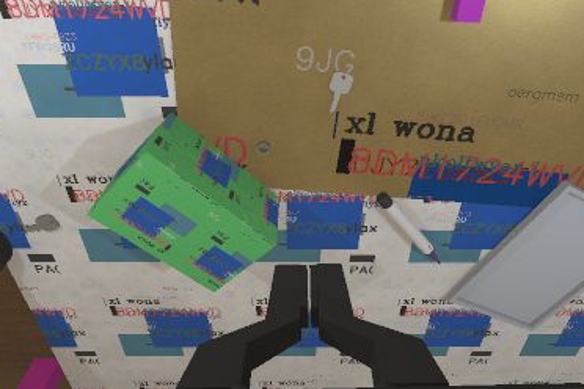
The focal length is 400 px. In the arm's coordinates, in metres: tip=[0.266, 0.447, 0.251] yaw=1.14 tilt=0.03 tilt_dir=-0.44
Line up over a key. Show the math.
Key: pixel (339, 87)
Where the gripper would land: (302, 55)
Error right in the image ~ 0.035 m
Error up in the image ~ -0.030 m
Image right, in the arm's axes = (cos(yaw), sin(yaw)) = (cos(1.14), sin(1.14)) = (0.418, 0.909)
Image up, in the arm's axes = (-sin(yaw), cos(yaw)) = (-0.909, 0.418)
Move = error right * image right + error up * image up = 0.035 * (0.418, 0.909) + (-0.030) * (-0.909, 0.418) = (0.042, 0.019) m
New position = tip + move = (0.266, 0.447) + (0.042, 0.019) = (0.308, 0.466) m
Length of the move = sqrt(0.042**2 + 0.019**2) = 0.046 m
Lined up before the move (within 0.02 m)? 0.046 >= 0.02, so no
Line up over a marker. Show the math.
Marker: pixel (405, 225)
Where the gripper would land: (302, 55)
Error right in the image ~ 0.114 m
Error up in the image ~ -0.194 m
Image right, in the arm's axes = (cos(yaw), sin(yaw)) = (cos(1.14), sin(1.14)) = (0.418, 0.909)
Image up, in the arm's axes = (-sin(yaw), cos(yaw)) = (-0.909, 0.418)
Move = error right * image right + error up * image up = 0.114 * (0.418, 0.909) + (-0.194) * (-0.909, 0.418) = (0.224, 0.023) m
New position = tip + move = (0.266, 0.447) + (0.224, 0.023) = (0.490, 0.470) m
Length of the move = sqrt(0.224**2 + 0.023**2) = 0.225 m
Lined up before the move (within 0.02 m)? 0.225 >= 0.02, so no
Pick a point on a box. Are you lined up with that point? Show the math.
Box: pixel (190, 206)
Where the gripper would land: (302, 55)
Error right in the image ~ -0.104 m
Error up in the image ~ -0.112 m
Image right, in the arm's axes = (cos(yaw), sin(yaw)) = (cos(1.14), sin(1.14)) = (0.418, 0.909)
Image up, in the arm's axes = (-sin(yaw), cos(yaw)) = (-0.909, 0.418)
Move = error right * image right + error up * image up = -0.104 * (0.418, 0.909) + (-0.112) * (-0.909, 0.418) = (0.058, -0.141) m
New position = tip + move = (0.266, 0.447) + (0.058, -0.141) = (0.324, 0.306) m
Length of the move = sqrt(0.058**2 + (-0.141)**2) = 0.152 m
Lined up (within 0.02 m)? 0.152 >= 0.02, so no
